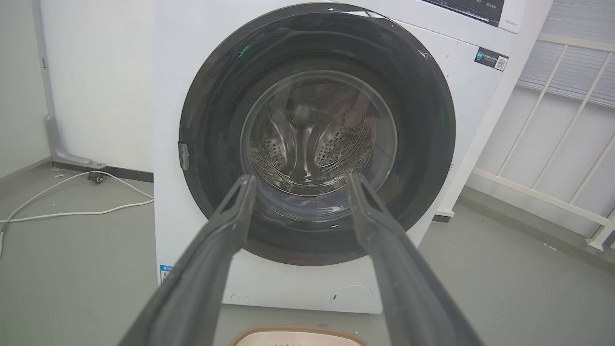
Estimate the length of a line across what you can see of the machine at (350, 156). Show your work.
True size: about 59.9 cm
Edges: (154, 156), (462, 156)
Size in pixels = 462 - 154 = 308 px
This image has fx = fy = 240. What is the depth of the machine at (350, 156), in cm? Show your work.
Depth = focal length * true size / size in pixels = 240 * 59.9 / 308 = 46.7 cm
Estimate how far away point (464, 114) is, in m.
0.45
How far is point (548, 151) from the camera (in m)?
1.41
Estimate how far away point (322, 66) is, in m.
0.39
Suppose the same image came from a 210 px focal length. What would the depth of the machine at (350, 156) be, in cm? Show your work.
Depth = focal length * true size / size in pixels = 210 * 59.9 / 308 = 40.8 cm
